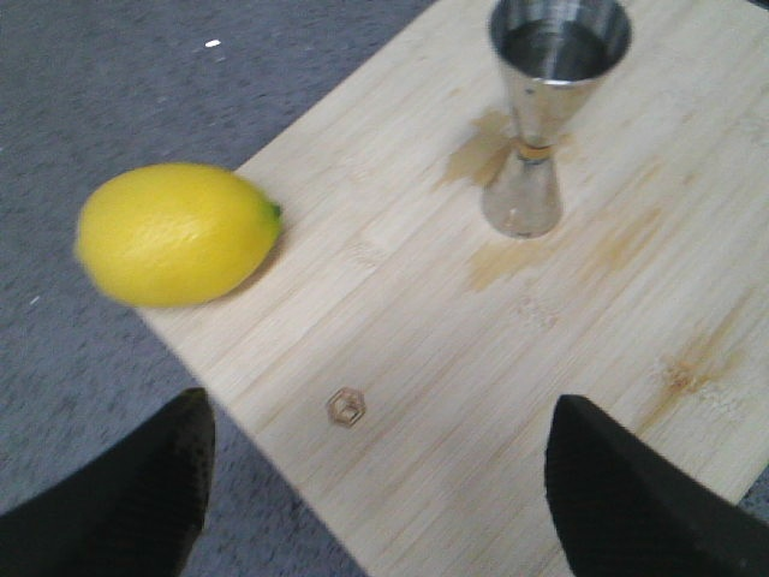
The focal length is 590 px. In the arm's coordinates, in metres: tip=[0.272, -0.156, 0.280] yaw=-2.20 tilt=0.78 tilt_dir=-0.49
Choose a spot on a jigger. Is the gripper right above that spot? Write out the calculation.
Jigger: at (556, 47)
Going straight down, the gripper lands at: (416, 483)
Offset right in the picture ≈ 0.053 m
Offset up in the picture ≈ 0.138 m
Picture right, in the arm's axes = (cos(yaw), sin(yaw)) = (cos(-2.20), sin(-2.20)) = (-0.589, -0.808)
Picture up, in the arm's axes = (-sin(yaw), cos(yaw)) = (0.808, -0.589)
Move = offset right × picture right + offset up × picture up = 0.053 × (-0.589, -0.808) + 0.138 × (0.808, -0.589) = (0.080, -0.124) m
Goal = tip + move = (0.272, -0.156) + (0.080, -0.124) = (0.352, -0.280) m
Distance to move = √(0.080² + (-0.124)²) = 0.148 m
Lined up (within 0.02 m)? 0.148 ≥ 0.02, so no
